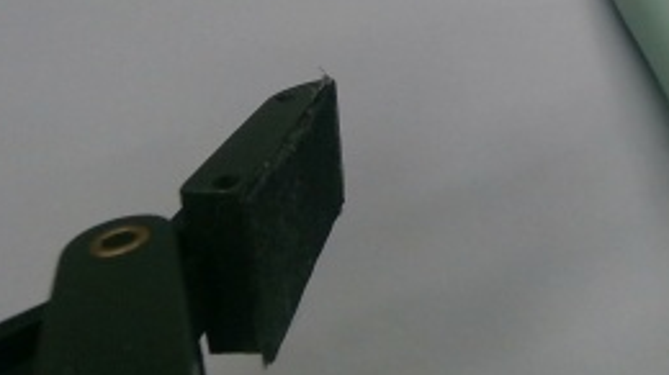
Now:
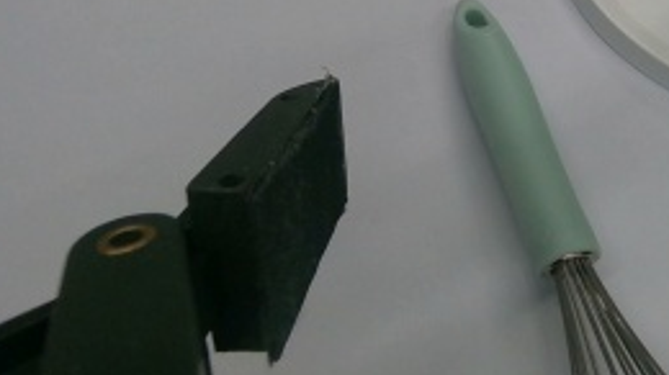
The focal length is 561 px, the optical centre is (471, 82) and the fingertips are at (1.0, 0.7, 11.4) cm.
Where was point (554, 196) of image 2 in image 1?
out of view
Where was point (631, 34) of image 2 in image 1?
out of view
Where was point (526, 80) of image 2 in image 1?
out of view
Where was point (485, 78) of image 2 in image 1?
out of view
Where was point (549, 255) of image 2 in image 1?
out of view
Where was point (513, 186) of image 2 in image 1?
[667, 71]
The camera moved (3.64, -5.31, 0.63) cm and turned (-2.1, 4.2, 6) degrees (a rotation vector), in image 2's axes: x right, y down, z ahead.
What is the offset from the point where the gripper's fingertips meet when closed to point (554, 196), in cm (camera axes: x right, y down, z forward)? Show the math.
Match in image 1: out of view, so can't triangulate
Estimated depth ~ 18.1 cm
Right of the camera = (x - centre x) * depth / focal length = (554 - 471) * 18.1 / 561 = 2.7 cm
Down from the camera = (y - centre y) * depth / focal length = (196 - 82) * 18.1 / 561 = 3.7 cm
From the fingertips = (right, down, depth) - fingertips = (2.7, 3.7, 18.1) - (1.0, 0.7, 11.4) = (1.7, 3.0, 6.7) cm
If I closed now, would that point be between the fingertips? no
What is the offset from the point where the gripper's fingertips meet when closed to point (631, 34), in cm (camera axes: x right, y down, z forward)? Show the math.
Match in image 1: out of view, so can't triangulate
Estimated depth ~ 24.3 cm
Right of the camera = (x - centre x) * depth / focal length = (631 - 471) * 24.3 / 561 = 6.9 cm
Down from the camera = (y - centre y) * depth / focal length = (34 - 82) * 24.3 / 561 = -2.1 cm
From the fingertips = (right, down, depth) - fingertips = (6.9, -2.1, 24.3) - (1.0, 0.7, 11.4) = (5.9, -2.8, 12.9) cm
If I closed now, would that point be between the fingertips? no
